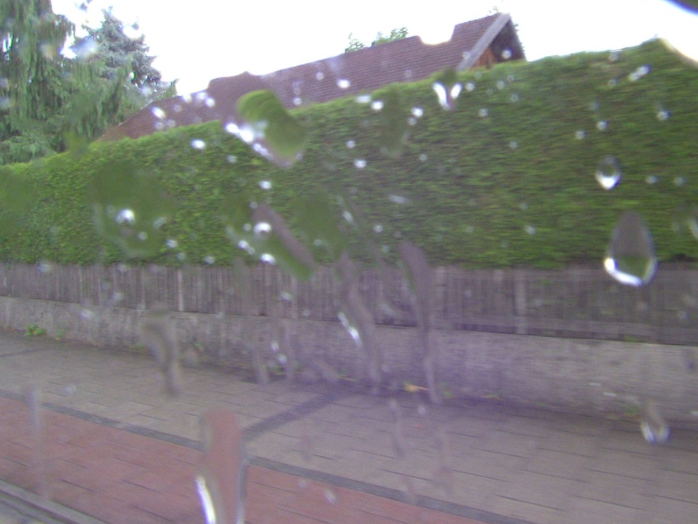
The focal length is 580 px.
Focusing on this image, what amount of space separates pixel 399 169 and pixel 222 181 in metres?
2.31

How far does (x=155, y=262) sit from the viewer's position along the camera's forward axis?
7.38 m

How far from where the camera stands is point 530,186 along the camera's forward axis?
4420 millimetres

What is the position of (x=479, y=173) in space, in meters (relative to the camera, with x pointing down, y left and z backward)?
(-0.70, -1.08, -4.67)

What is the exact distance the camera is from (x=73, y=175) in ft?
27.6

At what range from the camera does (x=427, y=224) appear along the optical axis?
502 centimetres

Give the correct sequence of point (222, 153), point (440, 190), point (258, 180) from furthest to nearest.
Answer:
point (222, 153) → point (258, 180) → point (440, 190)

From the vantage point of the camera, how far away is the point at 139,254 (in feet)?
24.5

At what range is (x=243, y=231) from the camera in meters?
6.31

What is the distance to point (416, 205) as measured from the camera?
506 centimetres

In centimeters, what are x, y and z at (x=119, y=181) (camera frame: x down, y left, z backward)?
(-100, 294, -765)

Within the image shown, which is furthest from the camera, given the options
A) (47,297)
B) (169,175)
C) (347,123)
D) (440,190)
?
(47,297)

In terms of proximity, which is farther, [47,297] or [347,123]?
[47,297]

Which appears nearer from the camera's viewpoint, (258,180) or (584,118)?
(584,118)

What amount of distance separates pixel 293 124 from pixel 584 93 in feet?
9.70

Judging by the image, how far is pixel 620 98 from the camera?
3983 mm

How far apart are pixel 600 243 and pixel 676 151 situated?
795 mm

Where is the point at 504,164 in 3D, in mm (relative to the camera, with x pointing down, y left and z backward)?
(-751, -1258, -4544)

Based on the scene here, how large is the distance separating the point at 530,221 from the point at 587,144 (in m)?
0.71

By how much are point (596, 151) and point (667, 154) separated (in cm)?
48

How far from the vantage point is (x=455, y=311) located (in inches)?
196

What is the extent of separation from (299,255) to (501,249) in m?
2.15
